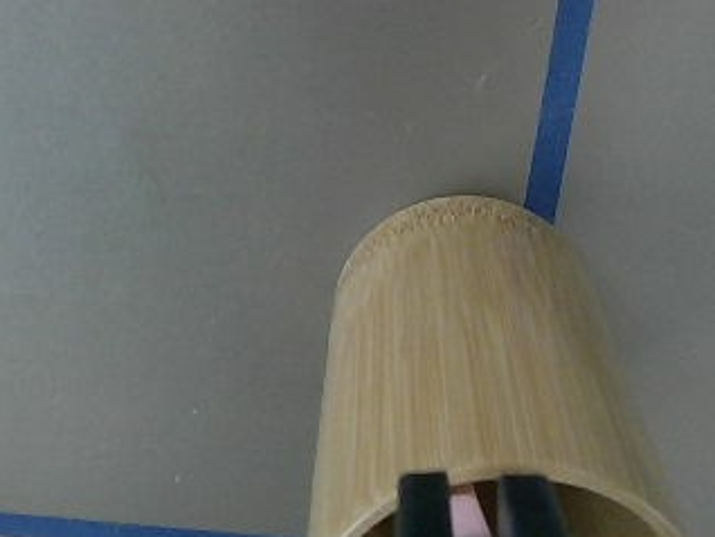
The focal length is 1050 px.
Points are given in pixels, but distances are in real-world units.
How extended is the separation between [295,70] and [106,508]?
0.168m

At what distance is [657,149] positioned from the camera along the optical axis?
0.298 m

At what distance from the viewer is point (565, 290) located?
27.0 centimetres

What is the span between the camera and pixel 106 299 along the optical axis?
1.077ft

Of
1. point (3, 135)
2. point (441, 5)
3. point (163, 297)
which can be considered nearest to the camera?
point (441, 5)

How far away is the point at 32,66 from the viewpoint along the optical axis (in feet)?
0.968

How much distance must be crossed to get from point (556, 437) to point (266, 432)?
16.0 centimetres

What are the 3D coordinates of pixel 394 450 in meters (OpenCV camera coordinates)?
(0.007, 0.036, 0.210)

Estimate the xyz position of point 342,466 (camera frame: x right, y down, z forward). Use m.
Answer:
(-0.003, 0.041, 0.222)

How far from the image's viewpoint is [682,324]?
12.74 inches

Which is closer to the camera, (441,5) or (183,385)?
(441,5)

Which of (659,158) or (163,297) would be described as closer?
(659,158)

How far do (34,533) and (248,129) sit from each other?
16.7 cm

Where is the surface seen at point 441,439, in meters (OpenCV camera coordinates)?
(0.016, 0.033, 0.206)

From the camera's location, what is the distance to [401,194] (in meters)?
0.308

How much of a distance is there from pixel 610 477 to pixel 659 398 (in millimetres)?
145

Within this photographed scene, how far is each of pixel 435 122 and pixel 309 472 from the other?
0.129 meters

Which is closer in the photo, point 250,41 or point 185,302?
point 250,41

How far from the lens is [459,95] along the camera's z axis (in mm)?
293

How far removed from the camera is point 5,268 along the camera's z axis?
1.066 feet

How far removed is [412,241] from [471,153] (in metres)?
0.034

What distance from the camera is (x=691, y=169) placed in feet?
0.985

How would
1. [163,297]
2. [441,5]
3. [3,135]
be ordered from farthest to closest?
[163,297], [3,135], [441,5]
